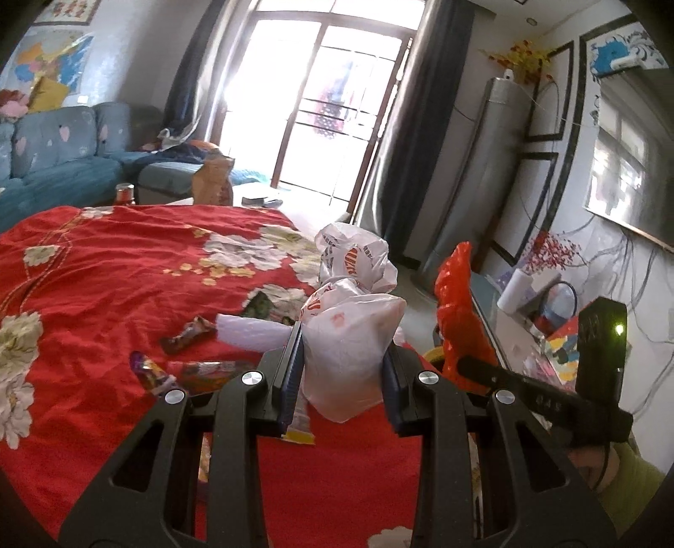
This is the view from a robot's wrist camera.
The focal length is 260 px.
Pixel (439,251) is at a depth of 1.82 meters.
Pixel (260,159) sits 2.35 meters from the camera.
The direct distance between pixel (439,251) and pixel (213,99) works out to 2.53 meters.
